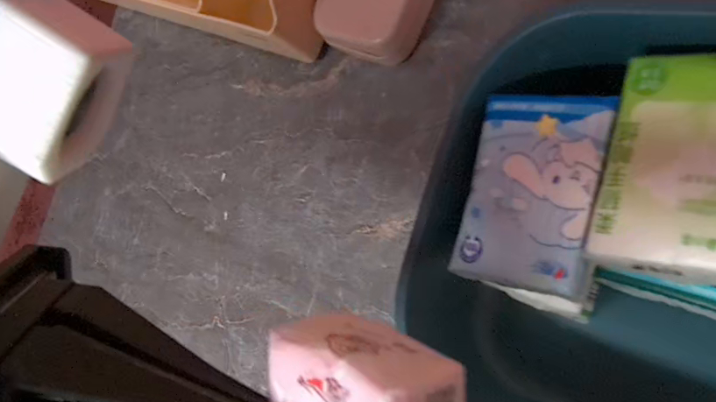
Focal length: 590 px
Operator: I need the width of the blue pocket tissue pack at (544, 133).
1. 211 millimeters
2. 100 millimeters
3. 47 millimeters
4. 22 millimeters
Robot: 3
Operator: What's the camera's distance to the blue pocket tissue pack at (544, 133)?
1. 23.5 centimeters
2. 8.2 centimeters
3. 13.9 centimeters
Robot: 1
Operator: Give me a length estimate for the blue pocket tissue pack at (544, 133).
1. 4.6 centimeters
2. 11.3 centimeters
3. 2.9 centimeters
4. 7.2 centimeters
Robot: 4
